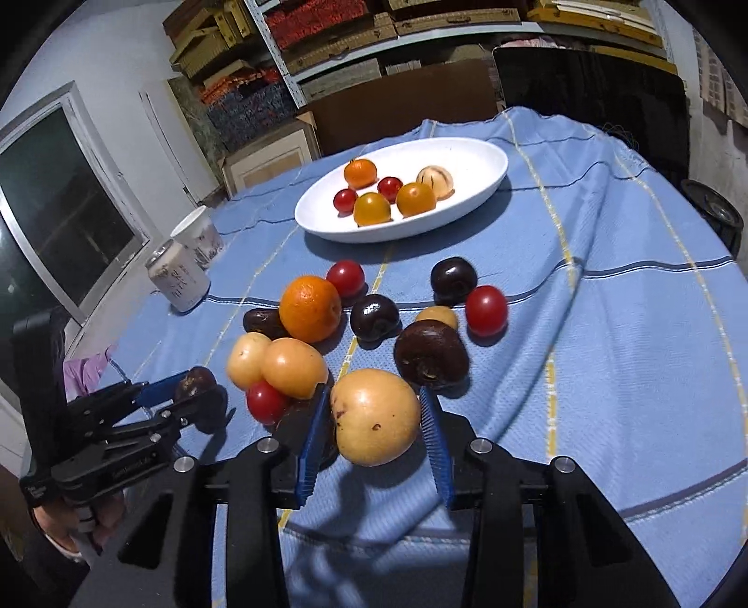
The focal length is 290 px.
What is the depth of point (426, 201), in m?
0.239
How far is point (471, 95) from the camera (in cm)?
87.8
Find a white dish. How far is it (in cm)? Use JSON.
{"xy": [479, 165], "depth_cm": 30.0}
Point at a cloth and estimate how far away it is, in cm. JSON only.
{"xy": [614, 368], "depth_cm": 12.1}
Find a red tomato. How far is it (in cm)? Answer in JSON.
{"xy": [266, 401], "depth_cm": 16.3}
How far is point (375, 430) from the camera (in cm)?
10.0
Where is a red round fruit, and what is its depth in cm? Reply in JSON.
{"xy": [486, 311], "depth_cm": 15.5}
